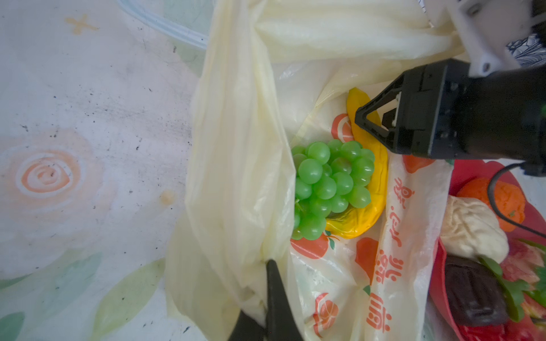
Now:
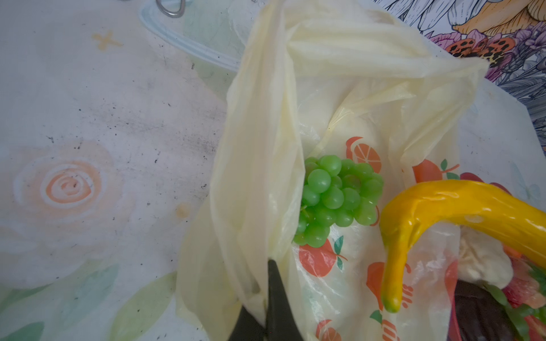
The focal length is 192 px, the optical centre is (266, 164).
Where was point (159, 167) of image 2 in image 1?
[141, 154]
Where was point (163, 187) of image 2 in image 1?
[146, 174]
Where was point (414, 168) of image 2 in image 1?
hidden
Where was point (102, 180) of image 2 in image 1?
[81, 168]
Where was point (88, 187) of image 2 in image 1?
[66, 176]
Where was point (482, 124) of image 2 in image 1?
hidden
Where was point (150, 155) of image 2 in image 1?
[131, 142]
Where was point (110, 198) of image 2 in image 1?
[90, 186]
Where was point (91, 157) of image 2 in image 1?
[68, 146]
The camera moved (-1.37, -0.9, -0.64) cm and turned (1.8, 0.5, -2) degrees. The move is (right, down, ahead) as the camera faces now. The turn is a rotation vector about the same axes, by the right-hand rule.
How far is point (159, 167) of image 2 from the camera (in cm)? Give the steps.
Same point in image 1: (141, 154)
Lens distortion: small
With the camera's turn undone = (141, 154) rotated by (-1.8, -0.5, 2) degrees = (139, 156)
Disparity in x = 139 - 159 = -20 px
Pixels from centre = 139 - 266 = -127 px
Depth = (focal length · move right - pixels from centre · move ahead) / disparity = (192 · (-1.37) - (-127) · (-0.64)) / (-20) = (-263.04 - 81.28) / (-20) = -344.32 / (-20) = 17.2 cm
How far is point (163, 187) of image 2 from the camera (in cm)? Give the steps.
Same point in image 1: (146, 174)
Lens distortion: small
With the camera's turn undone = (146, 174) rotated by (-1.8, -0.5, 2) degrees = (143, 176)
Disparity in x = 143 - 163 = -20 px
Pixels from centre = 143 - 266 = -123 px
Depth = (focal length · move right - pixels from centre · move ahead) / disparity = (192 · (-1.37) - (-123) · (-0.64)) / (-20) = (-263.04 - 78.72) / (-20) = -341.76 / (-20) = 17.1 cm
